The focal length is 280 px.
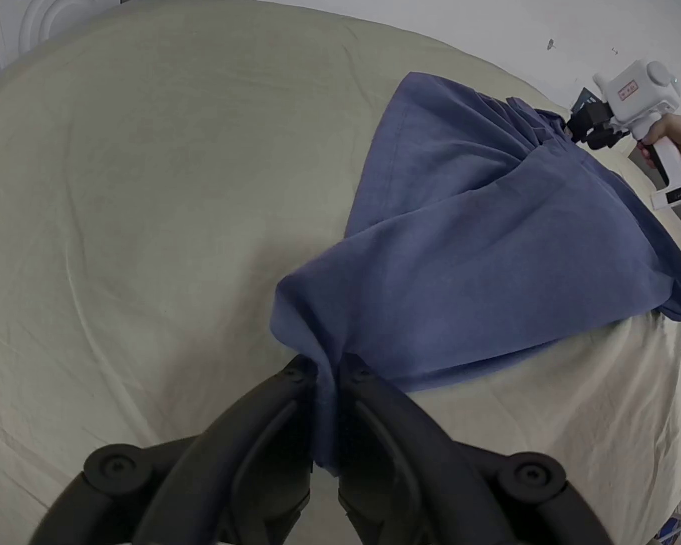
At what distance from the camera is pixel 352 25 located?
472mm

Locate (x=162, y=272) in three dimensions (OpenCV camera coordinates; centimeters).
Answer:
(-8.7, 0.2, 12.1)

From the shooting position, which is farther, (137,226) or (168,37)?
(168,37)

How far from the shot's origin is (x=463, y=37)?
64.7cm

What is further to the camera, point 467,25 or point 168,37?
point 467,25

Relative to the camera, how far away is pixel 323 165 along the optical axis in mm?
182

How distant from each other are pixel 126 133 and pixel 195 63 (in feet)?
0.499

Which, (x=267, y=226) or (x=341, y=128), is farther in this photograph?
(x=341, y=128)

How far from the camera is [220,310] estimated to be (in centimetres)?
12.2

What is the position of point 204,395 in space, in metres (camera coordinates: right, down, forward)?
(-0.056, 0.053, 0.104)

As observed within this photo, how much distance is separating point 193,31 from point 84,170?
363 millimetres

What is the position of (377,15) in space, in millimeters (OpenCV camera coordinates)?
(128, -804, 637)

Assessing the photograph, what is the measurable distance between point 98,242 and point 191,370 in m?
0.089

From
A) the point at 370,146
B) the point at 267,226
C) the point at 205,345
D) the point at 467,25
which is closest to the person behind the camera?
the point at 205,345

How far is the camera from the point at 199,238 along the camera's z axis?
135mm

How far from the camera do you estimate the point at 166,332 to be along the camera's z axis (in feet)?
0.361

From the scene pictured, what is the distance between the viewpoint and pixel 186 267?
126mm

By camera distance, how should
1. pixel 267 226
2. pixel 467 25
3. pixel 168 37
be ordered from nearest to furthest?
pixel 267 226
pixel 168 37
pixel 467 25

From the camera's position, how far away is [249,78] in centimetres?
22.9

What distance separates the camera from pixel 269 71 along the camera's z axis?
0.807 ft

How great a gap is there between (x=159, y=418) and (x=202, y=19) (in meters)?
0.629

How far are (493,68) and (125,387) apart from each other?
970 millimetres

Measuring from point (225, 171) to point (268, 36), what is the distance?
1.097 feet
